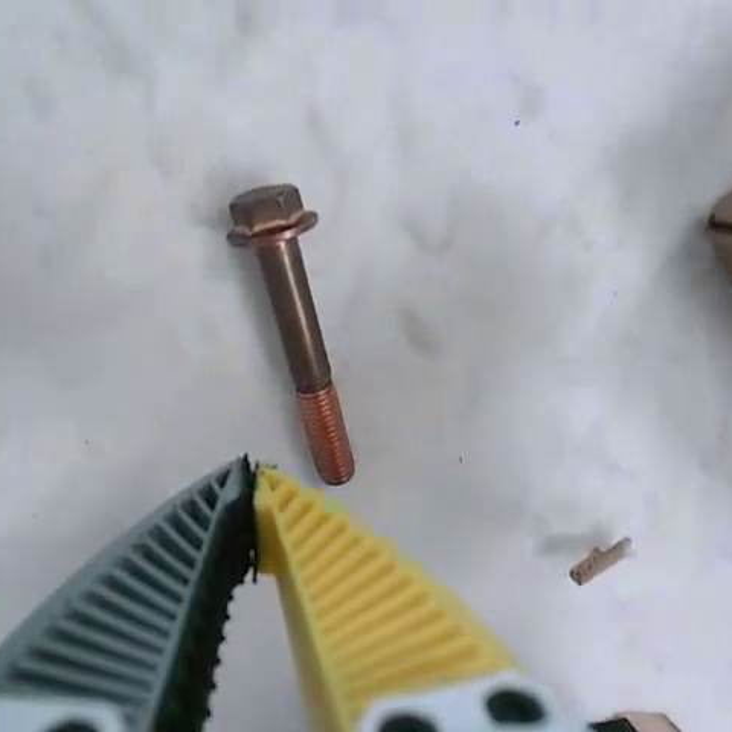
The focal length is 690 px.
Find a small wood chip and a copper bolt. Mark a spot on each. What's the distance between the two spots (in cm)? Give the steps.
Small wood chip: pixel (598, 560), depth ≈ 19.8 cm
Copper bolt: pixel (293, 328), depth ≈ 16.6 cm
Offset in the image plane ≈ 10.8 cm
Depth offset = 19.8 − 16.6 = 3.2 cm
Total distance = √(offset in the image plane² + depth offset²) = √(10.8² + 3.2²) = 11.3 cm
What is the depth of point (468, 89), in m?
0.162
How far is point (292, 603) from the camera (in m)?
0.096
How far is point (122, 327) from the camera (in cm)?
17.4
